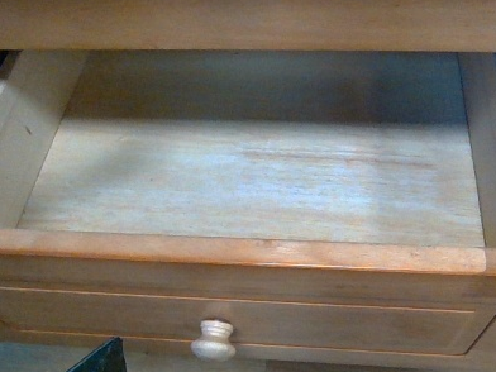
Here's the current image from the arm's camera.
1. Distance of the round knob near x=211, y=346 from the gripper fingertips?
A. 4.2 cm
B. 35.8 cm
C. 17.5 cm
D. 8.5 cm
C.
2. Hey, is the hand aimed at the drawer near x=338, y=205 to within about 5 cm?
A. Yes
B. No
B.
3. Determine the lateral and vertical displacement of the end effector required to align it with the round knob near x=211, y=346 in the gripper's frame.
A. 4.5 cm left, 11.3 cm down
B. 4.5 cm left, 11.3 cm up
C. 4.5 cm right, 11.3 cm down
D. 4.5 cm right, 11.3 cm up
A.
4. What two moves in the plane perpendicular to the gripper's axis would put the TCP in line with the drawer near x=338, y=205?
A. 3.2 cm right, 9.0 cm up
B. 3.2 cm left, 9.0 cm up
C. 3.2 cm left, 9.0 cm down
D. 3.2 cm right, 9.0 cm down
D.
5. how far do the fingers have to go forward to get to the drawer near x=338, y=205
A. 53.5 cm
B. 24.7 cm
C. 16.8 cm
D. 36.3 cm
B.
